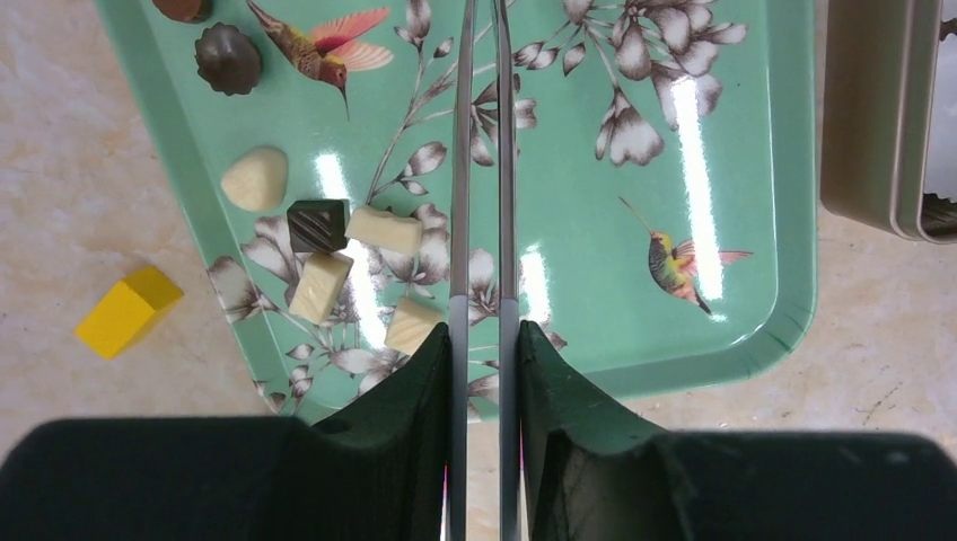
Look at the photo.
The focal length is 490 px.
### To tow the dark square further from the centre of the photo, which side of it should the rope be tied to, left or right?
left

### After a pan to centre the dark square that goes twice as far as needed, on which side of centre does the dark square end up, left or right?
right

